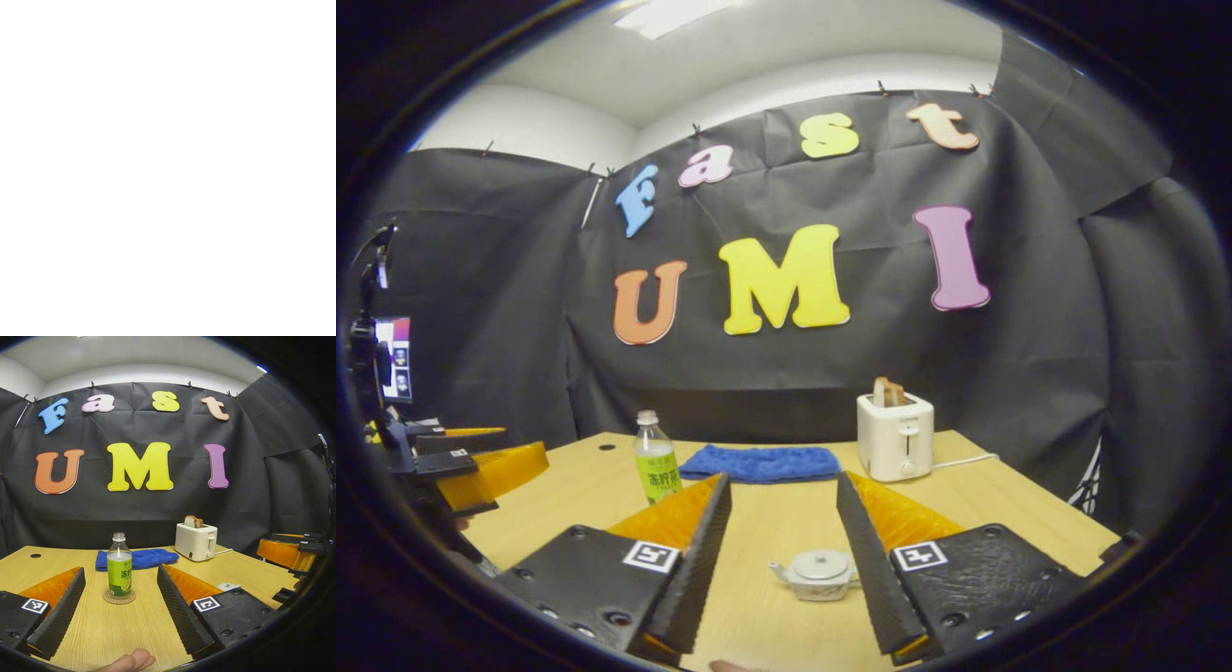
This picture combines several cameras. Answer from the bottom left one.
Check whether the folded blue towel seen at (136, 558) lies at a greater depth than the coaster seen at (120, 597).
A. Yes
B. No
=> A
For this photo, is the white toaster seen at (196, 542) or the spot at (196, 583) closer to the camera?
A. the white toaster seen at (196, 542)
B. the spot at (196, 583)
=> B
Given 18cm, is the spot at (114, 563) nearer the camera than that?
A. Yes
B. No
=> B
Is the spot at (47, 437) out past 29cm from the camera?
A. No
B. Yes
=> B
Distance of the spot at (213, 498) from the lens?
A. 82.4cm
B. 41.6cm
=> A
